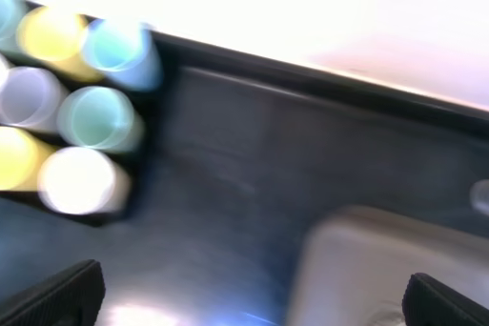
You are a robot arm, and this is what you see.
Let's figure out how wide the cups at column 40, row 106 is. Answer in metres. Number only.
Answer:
0.075
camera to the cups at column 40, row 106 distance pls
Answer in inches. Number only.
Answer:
14.9
